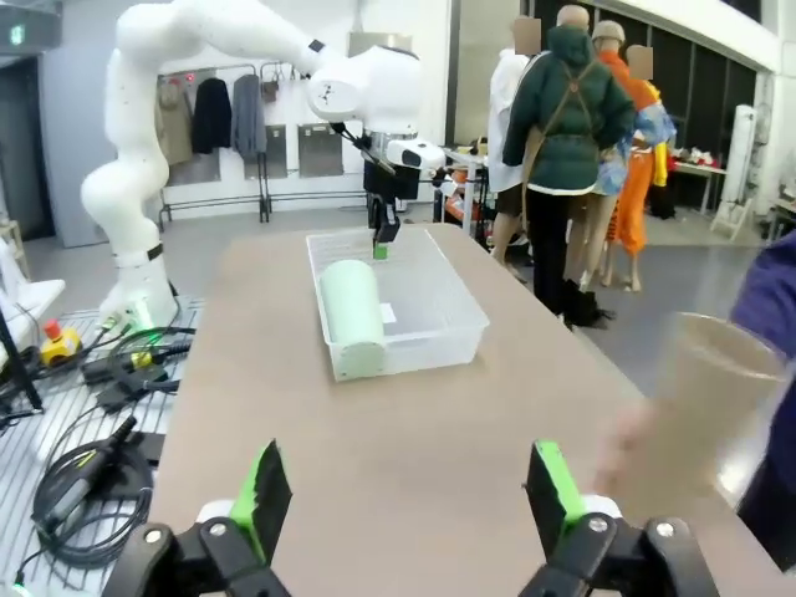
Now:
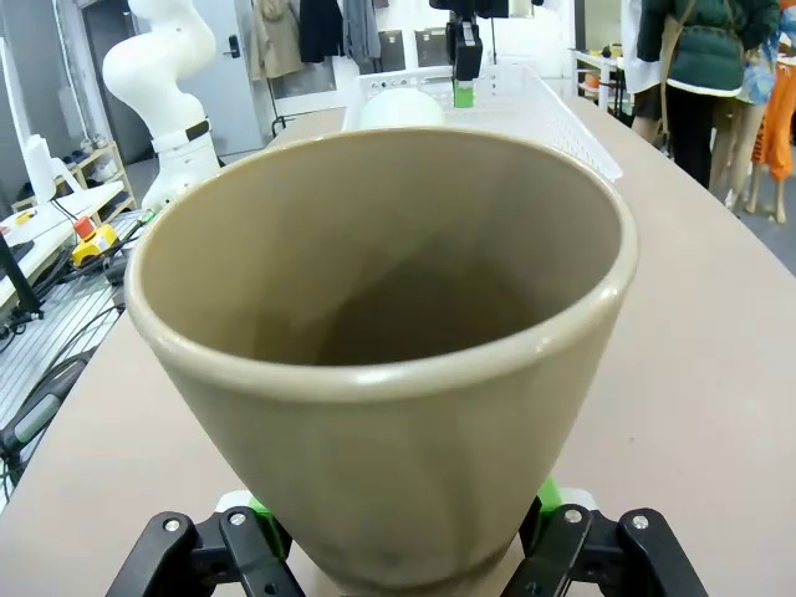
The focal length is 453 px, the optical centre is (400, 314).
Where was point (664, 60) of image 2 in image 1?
[526, 165]
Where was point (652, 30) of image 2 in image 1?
[517, 140]
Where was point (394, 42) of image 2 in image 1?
[278, 137]
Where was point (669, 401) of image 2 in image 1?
[523, 443]
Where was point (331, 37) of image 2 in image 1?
[221, 131]
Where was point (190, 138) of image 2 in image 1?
[150, 259]
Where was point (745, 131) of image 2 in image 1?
[599, 218]
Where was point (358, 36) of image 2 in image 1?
[246, 129]
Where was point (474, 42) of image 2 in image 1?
[393, 222]
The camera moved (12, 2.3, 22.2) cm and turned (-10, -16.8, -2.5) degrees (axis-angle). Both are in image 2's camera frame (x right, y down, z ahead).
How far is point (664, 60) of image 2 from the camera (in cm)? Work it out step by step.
In image 1: (526, 165)
Lens distortion: too large to triangulate
Estimated depth ~ 132.4 cm
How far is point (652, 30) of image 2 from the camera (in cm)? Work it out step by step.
In image 1: (517, 140)
Lens distortion: too large to triangulate
Estimated depth ~ 130.0 cm
